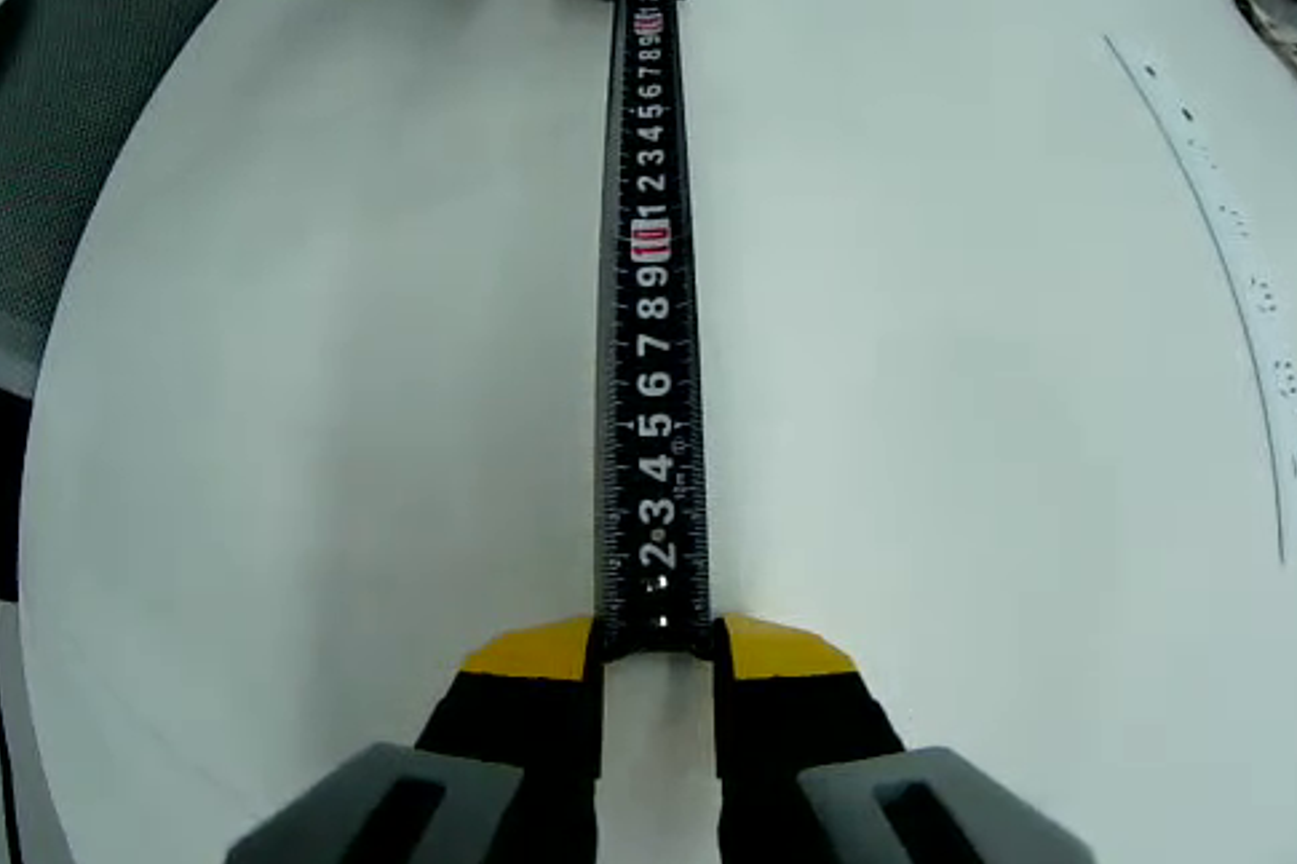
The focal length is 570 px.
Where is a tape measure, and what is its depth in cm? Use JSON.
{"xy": [656, 576], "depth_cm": 11.6}
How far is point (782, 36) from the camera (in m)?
0.197
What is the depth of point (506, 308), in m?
0.156
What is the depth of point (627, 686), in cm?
12.1
